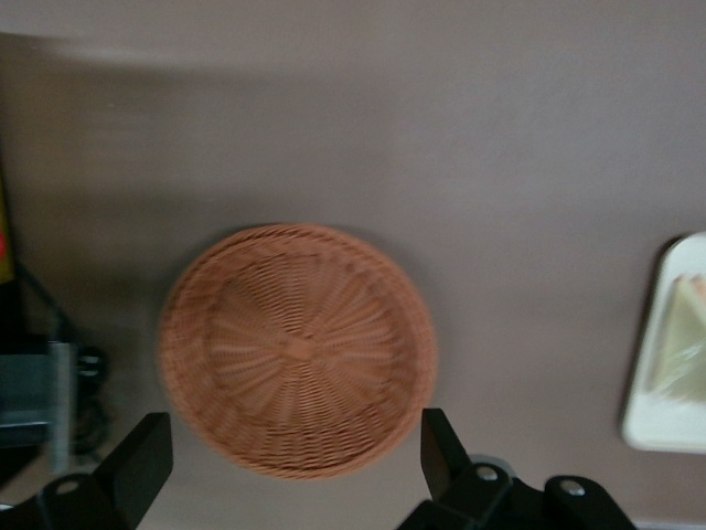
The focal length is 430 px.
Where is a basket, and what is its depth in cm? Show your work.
Location: (298, 345)
Opposite edges: (160, 351), (436, 351)
Size in the image = 436 - 160 = 276 px
Real size ~ 28.9 cm
Depth = focal length * real size / size in the image = 430 * 28.9 / 276 = 45.0 cm
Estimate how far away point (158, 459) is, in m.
0.134
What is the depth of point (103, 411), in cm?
52.9
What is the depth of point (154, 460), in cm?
13.1
